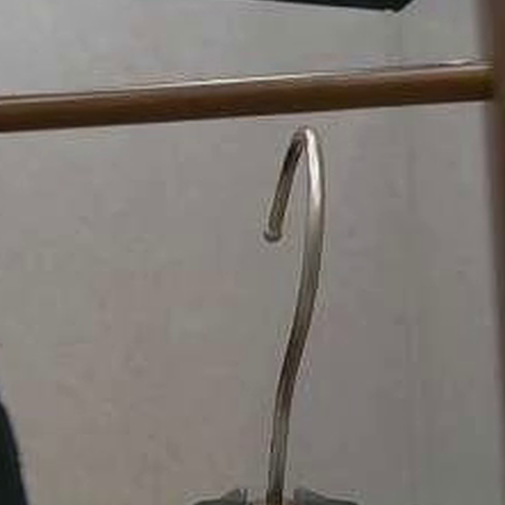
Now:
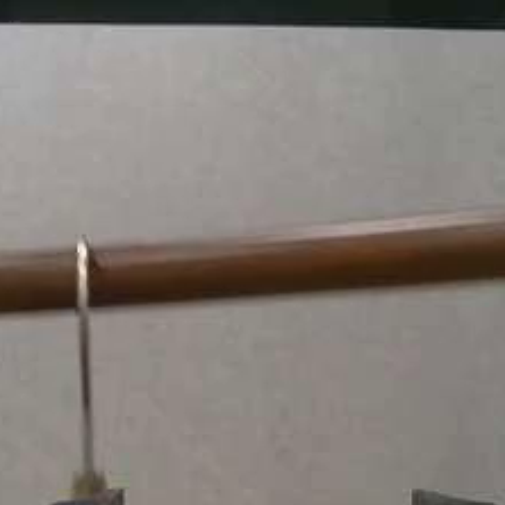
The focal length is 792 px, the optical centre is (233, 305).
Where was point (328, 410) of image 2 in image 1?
[184, 334]
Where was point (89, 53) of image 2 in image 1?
out of view
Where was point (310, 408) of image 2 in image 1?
[168, 332]
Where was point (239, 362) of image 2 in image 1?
[106, 292]
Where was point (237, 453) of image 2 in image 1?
[103, 372]
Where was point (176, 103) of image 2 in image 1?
[50, 55]
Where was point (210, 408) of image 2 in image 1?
[79, 332]
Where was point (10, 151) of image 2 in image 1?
out of view
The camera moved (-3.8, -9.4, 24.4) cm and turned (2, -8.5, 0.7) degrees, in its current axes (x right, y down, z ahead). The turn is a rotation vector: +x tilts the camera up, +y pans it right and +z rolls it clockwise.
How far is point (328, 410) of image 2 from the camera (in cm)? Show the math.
In image 1: (184, 334)
Lens distortion: small
Corrected for the turn = (184, 334) rotated by (-2, 8.5, -0.7) degrees = (302, 362)
Parallax in y = 362 - 410 = -48 px
Pixels from centre = 362 - 305 = 57 px
Depth = (focal length * move down - pixels from centre * move ahead) / parallax = (792 * (-9.4) - 57 * 24.4) / (-48) = (-7444.8 - 1390.8) / (-48) = -8835.6 / (-48) = 184.1 cm
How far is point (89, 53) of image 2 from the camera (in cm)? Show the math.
In image 1: out of view, so can't triangulate
Estimated depth: about 192.2 cm
